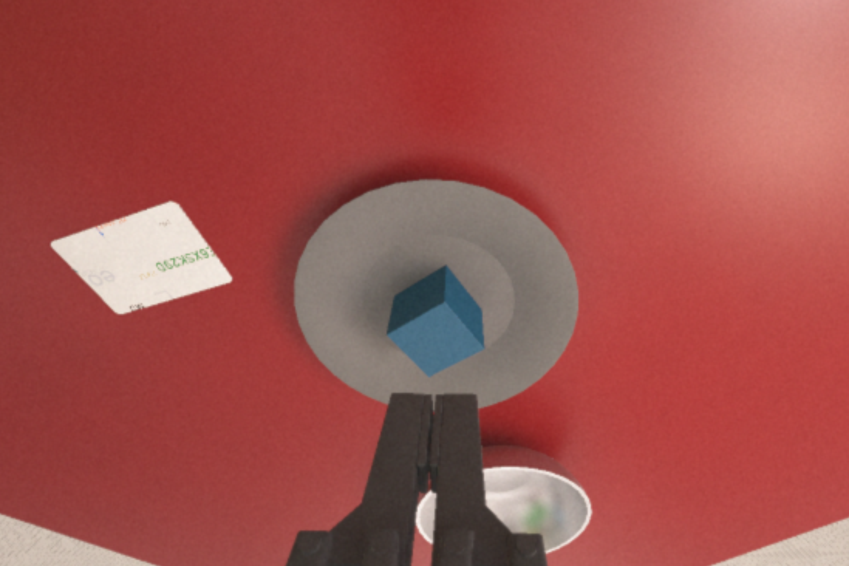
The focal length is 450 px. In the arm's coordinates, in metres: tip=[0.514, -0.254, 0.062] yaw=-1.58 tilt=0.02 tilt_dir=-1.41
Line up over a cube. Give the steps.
Cube: at (436, 322)
Going straight down, the gripper lands at: (445, 217)
Error right in the picture ~ -0.005 m
Error up in the picture ~ -0.047 m
Picture right, in the arm's axes = (cos(yaw), sin(yaw)) = (cos(-1.58), sin(-1.58)) = (-0.009, -1.000)
Picture up, in the arm's axes = (-sin(yaw), cos(yaw)) = (1.000, -0.009)
Move = error right * picture right + error up * picture up = -0.005 * (-0.009, -1.000) + (-0.047) * (1.000, -0.009) = (-0.047, 0.005) m
New position = tip + move = (0.514, -0.254) + (-0.047, 0.005) = (0.467, -0.249) m
Distance to move = sqrt((-0.047)**2 + 0.005**2) = 0.047 m
Already lined up (within 0.02 m)? 0.047 >= 0.02, so no
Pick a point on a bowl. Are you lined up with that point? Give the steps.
Bowl: at (525, 497)
Going straight down, the gripper lands at: (445, 217)
Error right in the picture ~ 0.070 m
Error up in the picture ~ -0.278 m
Picture right, in the arm's axes = (cos(yaw), sin(yaw)) = (cos(-1.58), sin(-1.58)) = (-0.009, -1.000)
Picture up, in the arm's axes = (-sin(yaw), cos(yaw)) = (1.000, -0.009)
Move = error right * picture right + error up * picture up = 0.070 * (-0.009, -1.000) + (-0.278) * (1.000, -0.009) = (-0.279, -0.067) m
New position = tip + move = (0.514, -0.254) + (-0.279, -0.067) = (0.235, -0.321) m
Distance to move = sqrt((-0.279)**2 + (-0.067)**2) = 0.287 m
Lined up (within 0.02 m)? 0.287 >= 0.02, so no
